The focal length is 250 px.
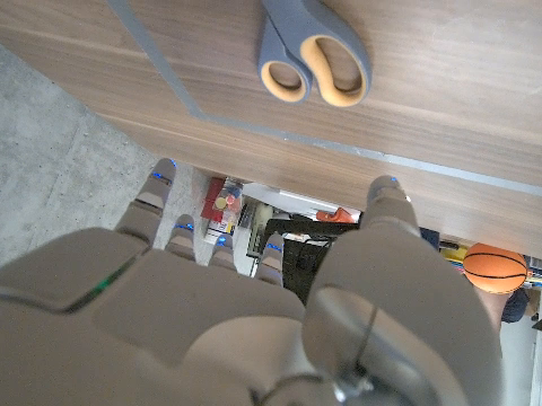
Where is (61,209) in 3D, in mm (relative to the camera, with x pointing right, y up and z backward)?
(-332, -9, -403)

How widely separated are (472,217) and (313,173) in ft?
0.766

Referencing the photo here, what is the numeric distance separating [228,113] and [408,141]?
18.5 centimetres

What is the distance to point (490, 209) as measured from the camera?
312 millimetres

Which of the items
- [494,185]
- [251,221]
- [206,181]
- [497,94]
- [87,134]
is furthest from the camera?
[251,221]

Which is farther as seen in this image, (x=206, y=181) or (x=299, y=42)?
(x=206, y=181)

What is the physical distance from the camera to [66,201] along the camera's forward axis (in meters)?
0.406

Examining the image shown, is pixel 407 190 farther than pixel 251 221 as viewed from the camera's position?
No

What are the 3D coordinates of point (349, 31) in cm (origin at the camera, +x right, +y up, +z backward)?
(4.4, 8.9, -14.2)

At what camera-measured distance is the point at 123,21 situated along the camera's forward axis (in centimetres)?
19.9

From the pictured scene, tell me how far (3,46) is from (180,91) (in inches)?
8.69

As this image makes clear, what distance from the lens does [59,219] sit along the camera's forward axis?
40.2 cm

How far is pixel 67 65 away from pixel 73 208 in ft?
0.726

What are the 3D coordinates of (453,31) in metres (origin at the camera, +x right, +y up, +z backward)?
(0.094, 0.082, -0.129)

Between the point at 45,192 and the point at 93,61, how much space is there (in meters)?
0.220

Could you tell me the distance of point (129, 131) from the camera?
45.1 cm

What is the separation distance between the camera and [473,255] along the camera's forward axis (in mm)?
586

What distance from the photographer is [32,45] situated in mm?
276

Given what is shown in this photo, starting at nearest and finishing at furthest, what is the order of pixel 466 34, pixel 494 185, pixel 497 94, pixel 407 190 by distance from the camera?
pixel 466 34
pixel 497 94
pixel 494 185
pixel 407 190

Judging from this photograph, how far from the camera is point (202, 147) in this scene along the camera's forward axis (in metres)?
0.416

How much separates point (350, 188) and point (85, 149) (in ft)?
1.421

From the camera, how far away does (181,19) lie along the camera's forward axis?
7.05 inches
